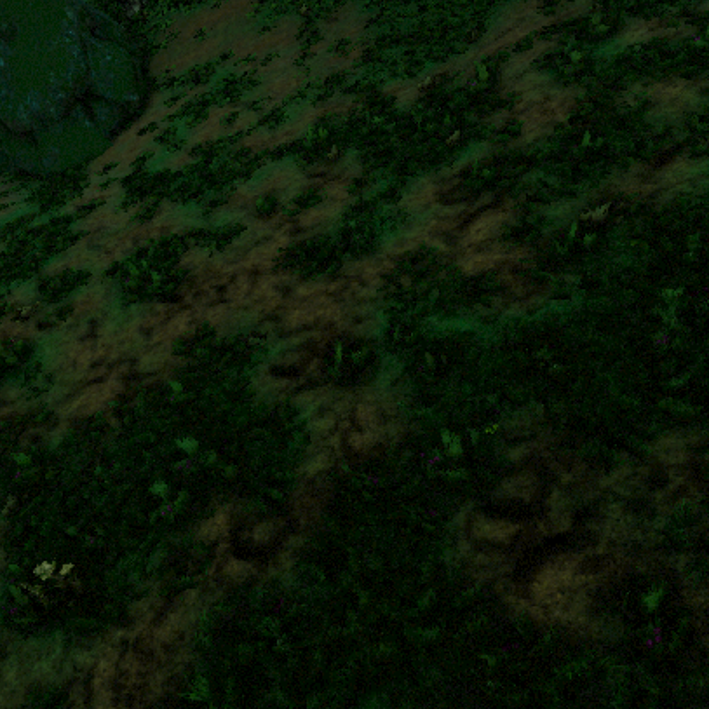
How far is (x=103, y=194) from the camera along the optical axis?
1723 centimetres

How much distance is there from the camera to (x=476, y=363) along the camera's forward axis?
23.4 feet

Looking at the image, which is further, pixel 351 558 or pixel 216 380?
pixel 216 380

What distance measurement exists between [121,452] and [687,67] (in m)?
11.3

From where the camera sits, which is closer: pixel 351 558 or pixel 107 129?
pixel 351 558

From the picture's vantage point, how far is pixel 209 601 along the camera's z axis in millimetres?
6159

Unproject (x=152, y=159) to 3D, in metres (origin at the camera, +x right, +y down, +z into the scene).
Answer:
(-6.20, -5.92, 18.06)

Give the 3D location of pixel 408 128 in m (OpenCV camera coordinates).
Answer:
(1.21, -4.90, 12.64)

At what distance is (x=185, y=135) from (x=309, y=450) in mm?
14338

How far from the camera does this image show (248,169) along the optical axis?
577 inches

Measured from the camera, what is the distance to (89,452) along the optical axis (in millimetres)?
9106

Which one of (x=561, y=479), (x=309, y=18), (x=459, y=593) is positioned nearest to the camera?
(x=459, y=593)

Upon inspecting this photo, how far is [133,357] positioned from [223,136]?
8.87 m

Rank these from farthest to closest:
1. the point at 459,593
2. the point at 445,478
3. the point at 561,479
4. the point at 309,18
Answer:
1. the point at 309,18
2. the point at 445,478
3. the point at 561,479
4. the point at 459,593

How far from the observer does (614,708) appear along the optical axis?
4038mm

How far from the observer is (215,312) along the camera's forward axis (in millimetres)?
10639

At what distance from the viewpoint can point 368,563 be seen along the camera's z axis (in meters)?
5.74

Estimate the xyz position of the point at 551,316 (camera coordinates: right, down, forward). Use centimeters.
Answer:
(257, -47, 720)

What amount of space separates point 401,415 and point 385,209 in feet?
16.4

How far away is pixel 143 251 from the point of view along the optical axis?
1354 cm

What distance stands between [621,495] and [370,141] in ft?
32.7

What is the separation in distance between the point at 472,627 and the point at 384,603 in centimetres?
92

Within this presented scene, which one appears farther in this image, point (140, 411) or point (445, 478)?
point (140, 411)
